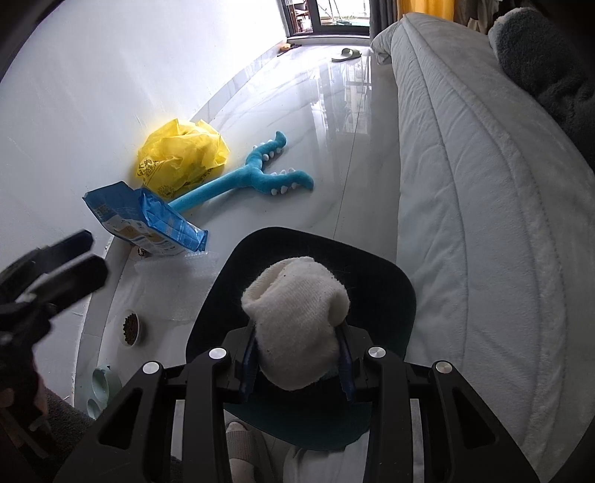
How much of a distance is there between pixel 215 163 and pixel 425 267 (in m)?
0.692

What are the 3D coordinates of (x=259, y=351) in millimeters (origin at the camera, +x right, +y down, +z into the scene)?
(-15, 41, 86)

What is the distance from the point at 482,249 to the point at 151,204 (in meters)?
0.530

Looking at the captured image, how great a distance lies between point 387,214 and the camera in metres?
0.562

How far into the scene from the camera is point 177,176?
64.1 cm

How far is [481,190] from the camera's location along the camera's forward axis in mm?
120

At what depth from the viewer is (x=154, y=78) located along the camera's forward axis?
551 mm

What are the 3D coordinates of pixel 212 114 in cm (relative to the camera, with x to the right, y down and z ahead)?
(-41.7, -67.6, 92.8)

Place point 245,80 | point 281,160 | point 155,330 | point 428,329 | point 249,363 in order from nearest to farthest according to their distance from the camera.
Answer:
point 249,363
point 428,329
point 155,330
point 281,160
point 245,80

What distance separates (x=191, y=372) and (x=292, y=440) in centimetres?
18.3

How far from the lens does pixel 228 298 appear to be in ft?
0.863

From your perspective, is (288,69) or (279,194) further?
(288,69)

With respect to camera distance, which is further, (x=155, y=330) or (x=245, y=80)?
(x=245, y=80)

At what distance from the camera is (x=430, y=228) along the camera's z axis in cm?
19.0

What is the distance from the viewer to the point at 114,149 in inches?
20.62

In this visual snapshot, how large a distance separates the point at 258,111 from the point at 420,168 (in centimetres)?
89.5

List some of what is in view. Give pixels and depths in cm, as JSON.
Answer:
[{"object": "white fuzzy sock", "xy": [297, 315], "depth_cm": 8.4}]

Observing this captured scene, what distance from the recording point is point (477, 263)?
11.4 centimetres
